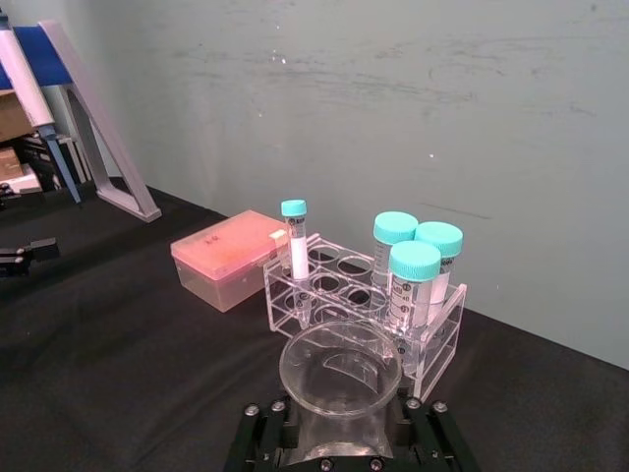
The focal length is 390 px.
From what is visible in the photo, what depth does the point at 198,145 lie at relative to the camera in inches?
41.70

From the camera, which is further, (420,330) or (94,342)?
(94,342)

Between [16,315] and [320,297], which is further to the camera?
[16,315]

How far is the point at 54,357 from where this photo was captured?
359 mm

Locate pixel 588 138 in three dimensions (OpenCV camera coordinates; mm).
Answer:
(361, -130, 505)

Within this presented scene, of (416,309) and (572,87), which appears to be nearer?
(416,309)

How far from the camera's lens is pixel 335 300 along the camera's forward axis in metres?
0.329

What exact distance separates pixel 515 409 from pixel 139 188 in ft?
1.779

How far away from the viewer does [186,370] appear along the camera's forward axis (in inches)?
13.31

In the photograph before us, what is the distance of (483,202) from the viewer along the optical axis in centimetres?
62.8

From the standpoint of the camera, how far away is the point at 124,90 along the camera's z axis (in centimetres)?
118.6

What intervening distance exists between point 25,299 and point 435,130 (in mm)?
612

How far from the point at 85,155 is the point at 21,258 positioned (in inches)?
15.64

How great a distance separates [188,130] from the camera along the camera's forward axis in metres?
1.060

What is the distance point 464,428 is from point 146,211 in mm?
508

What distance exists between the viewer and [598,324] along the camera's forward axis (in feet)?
1.950

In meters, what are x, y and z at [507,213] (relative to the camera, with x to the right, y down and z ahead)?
(0.307, -0.036, 0.611)

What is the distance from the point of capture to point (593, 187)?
1.720 feet

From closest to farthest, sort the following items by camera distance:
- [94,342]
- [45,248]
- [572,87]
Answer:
[45,248] → [94,342] → [572,87]

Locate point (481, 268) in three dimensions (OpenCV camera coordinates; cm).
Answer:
(29.4, 5.7, 67.9)

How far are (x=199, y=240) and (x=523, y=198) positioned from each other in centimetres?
47.7

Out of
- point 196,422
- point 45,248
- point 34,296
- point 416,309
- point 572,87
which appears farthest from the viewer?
point 572,87

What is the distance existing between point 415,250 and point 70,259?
18.18 inches
